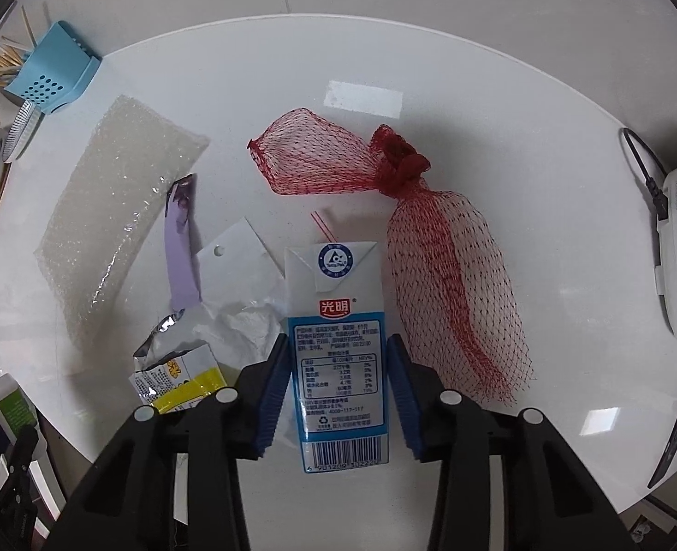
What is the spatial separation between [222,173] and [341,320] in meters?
0.152

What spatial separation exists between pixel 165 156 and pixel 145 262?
0.299 ft

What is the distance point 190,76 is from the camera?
20.0 centimetres

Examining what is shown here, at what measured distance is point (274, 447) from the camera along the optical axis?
7.14 inches

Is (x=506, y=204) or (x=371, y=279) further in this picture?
(x=506, y=204)

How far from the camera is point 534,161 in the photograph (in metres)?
0.180

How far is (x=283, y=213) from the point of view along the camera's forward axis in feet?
0.617

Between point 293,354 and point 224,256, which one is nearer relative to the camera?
point 293,354

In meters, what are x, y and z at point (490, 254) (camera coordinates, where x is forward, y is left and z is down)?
(0.180, -0.107, -0.014)

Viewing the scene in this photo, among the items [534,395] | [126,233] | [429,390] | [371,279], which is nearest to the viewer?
[429,390]

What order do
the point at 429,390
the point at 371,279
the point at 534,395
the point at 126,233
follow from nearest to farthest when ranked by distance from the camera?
the point at 429,390 < the point at 371,279 < the point at 534,395 < the point at 126,233

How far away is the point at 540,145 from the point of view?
180mm

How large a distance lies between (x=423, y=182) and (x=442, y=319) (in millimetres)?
94

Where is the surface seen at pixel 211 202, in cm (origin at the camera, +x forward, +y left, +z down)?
(19.1, 9.4, -5.4)

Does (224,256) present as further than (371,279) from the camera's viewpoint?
Yes

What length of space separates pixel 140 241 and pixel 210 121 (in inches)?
4.55

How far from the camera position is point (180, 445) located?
6.0 cm

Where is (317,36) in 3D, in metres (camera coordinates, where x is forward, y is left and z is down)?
(0.194, 0.020, -0.221)

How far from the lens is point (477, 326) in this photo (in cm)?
17.8

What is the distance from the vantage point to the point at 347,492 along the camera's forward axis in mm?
177

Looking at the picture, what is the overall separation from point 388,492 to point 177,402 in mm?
174

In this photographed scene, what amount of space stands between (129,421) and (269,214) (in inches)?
6.18

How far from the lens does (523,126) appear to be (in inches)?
7.15
